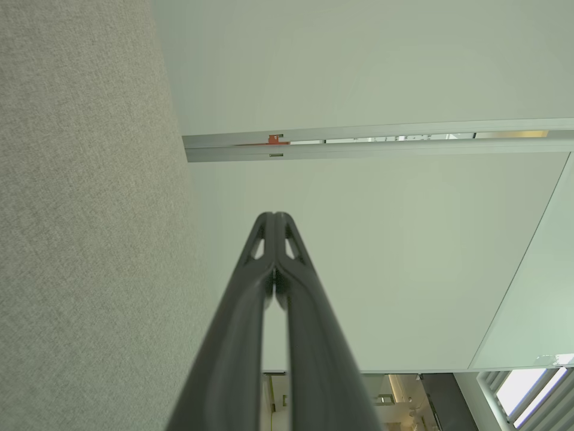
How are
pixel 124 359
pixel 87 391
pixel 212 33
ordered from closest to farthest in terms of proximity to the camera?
pixel 87 391 < pixel 124 359 < pixel 212 33

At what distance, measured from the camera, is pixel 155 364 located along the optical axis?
29.3cm

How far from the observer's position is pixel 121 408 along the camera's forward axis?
0.236 m

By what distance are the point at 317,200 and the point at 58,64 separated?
2.227 ft

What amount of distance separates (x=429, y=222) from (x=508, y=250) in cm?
27.5

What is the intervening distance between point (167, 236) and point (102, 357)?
146 mm

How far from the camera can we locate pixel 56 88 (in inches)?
6.70

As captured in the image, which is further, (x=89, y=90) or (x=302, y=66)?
(x=302, y=66)

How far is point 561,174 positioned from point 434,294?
0.479 meters

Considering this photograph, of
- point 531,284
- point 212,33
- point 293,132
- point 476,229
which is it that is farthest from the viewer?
point 531,284

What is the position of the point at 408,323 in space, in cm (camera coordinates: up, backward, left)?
(-37.8, -107.4, -42.7)

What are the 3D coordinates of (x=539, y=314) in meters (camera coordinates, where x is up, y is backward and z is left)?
(-0.345, -1.065, -0.877)

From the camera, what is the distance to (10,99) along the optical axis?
0.457 ft

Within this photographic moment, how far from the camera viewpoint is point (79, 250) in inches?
7.48

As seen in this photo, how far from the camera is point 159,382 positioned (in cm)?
30.1

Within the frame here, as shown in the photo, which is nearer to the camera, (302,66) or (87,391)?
(87,391)

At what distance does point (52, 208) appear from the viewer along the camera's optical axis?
0.168 meters

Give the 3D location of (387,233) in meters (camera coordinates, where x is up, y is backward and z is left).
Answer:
(-0.048, -0.866, -0.286)

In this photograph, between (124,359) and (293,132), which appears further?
(293,132)

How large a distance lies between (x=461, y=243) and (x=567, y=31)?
0.545 metres

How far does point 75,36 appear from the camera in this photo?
0.617 ft

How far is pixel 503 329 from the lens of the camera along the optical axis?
3.624 ft

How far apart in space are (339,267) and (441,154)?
427 millimetres
